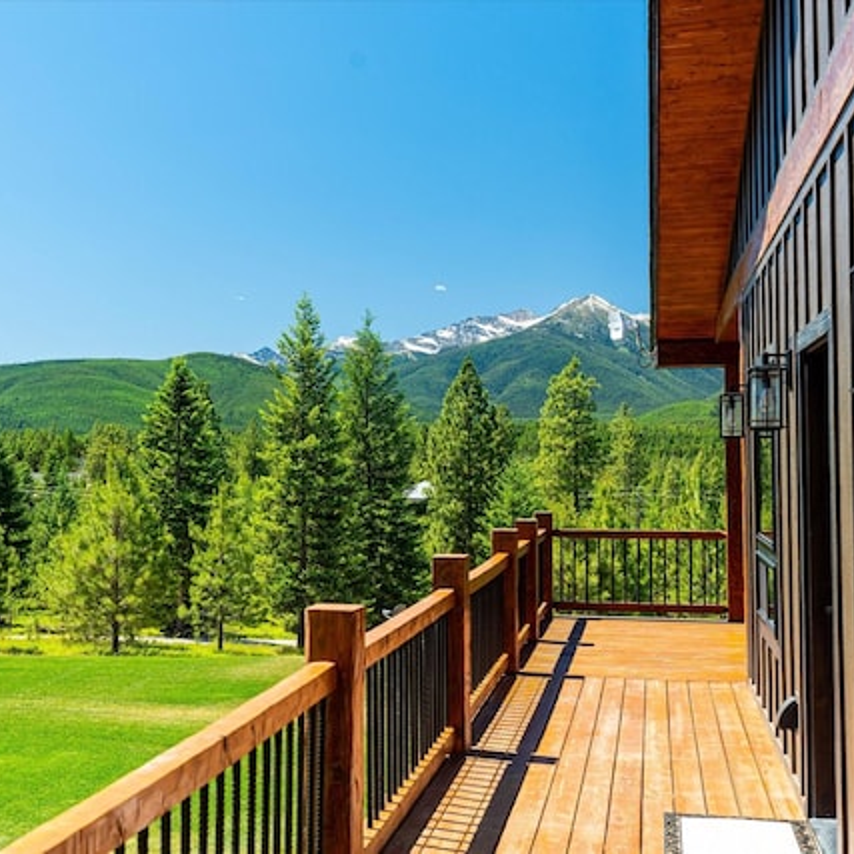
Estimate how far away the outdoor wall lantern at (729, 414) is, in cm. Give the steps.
Endpoints: (731, 391), (732, 438)
Actual span ≈ 37.0 cm
Apparent span = √((732 − 731)² + (438 − 391)²) = 47 px
Focal length ≈ 920 px
Depth = focal length × actual span / apparent span = 920 × 37.0 / 47 = 724.3 cm
